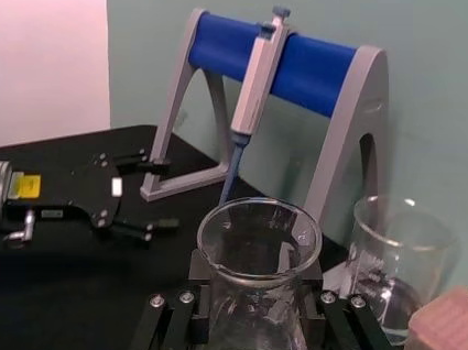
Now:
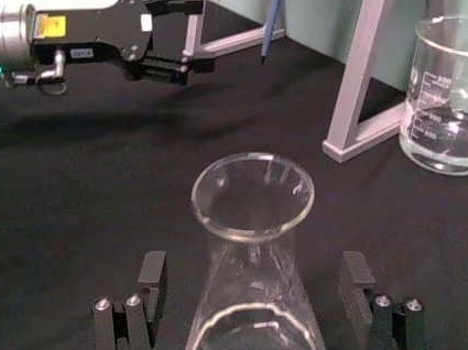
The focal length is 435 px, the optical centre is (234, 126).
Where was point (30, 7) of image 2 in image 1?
[8, 167]
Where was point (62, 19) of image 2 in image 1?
[37, 179]
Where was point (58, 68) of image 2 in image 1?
[28, 230]
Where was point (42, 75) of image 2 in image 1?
[10, 235]
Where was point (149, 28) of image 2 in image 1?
[119, 192]
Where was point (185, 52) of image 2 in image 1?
[143, 190]
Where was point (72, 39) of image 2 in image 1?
[44, 201]
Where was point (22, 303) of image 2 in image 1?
out of view
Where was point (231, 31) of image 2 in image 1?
[189, 168]
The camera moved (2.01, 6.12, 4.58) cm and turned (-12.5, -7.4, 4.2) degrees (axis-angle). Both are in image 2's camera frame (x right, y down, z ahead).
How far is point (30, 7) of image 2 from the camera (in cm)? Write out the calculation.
Same point in image 1: (8, 167)
Lens distortion: small
Without the rotation = (8, 167) rotated by (12.5, 7.4, -4.2) degrees = (75, 86)
Disparity in y = 86 - 7 = 79 px
Pixels from centre = 86 - 126 = -40 px
Depth = (focal length * move down - pixels from centre * move ahead) / disparity = (435 * 6.12 - (-40) * 4.58) / 79 = (2662.2 - (-183.2)) / 79 = 2845.4 / 79 = 36.0 cm
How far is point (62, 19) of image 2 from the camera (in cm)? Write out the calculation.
Same point in image 1: (37, 179)
Lens distortion: small
Without the rotation = (37, 179) rotated by (12.5, 7.4, -4.2) degrees = (103, 95)
Disparity in y = 95 - 19 = 76 px
Pixels from centre = 95 - 126 = -31 px
Depth = (focal length * move down - pixels from centre * move ahead) / disparity = (435 * 6.12 - (-31) * 4.58) / 76 = (2662.2 - (-141.98)) / 76 = 2804.18 / 76 = 36.9 cm
